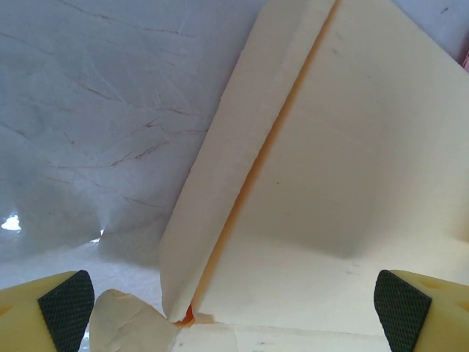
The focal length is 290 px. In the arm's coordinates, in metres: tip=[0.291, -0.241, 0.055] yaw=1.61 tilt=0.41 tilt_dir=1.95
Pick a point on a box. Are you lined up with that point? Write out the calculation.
Box: pixel (330, 183)
Where the gripper would land: (232, 285)
Error right in the image ≈ 0.033 m
Error up in the image ≈ 0.031 m
Image right, in the arm's axes = (cos(yaw), sin(yaw)) = (cos(1.61), sin(1.61)) = (-0.039, 0.999)
Image up, in the arm's axes = (-sin(yaw), cos(yaw)) = (-0.999, -0.039)
Move = error right × image right + error up × image up = 0.033 × (-0.039, 0.999) + 0.031 × (-0.999, -0.039) = (-0.032, 0.032) m
Target = tip + move = (0.291, -0.241) + (-0.032, 0.032) = (0.259, -0.209) m
Length of the move = √((-0.032)² + 0.032²) = 0.045 m
Lined up (within 0.02 m)? 0.045 ≥ 0.02, so no
